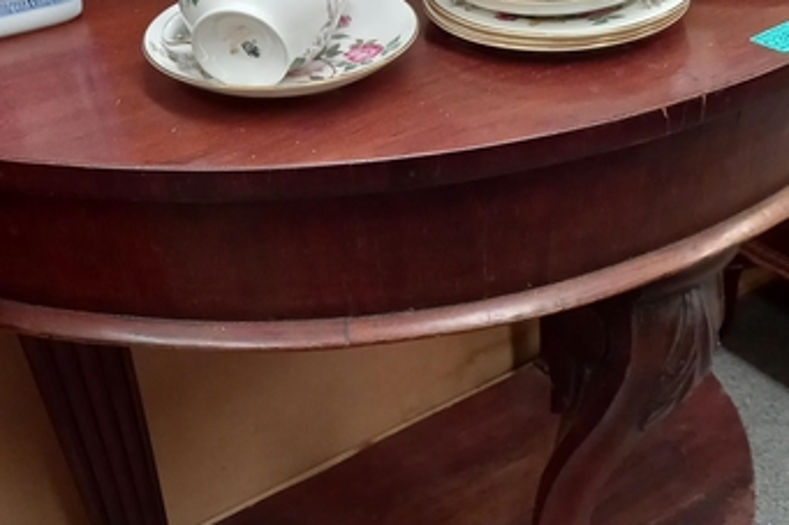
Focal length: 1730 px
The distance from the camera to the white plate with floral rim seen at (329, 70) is 100.0 centimetres.
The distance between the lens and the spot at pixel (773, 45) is 102.5 centimetres.
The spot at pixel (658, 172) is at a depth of 101.7 centimetres.
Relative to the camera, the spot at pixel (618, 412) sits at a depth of 121.0 centimetres.
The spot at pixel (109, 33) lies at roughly 109.3 centimetres from the camera.
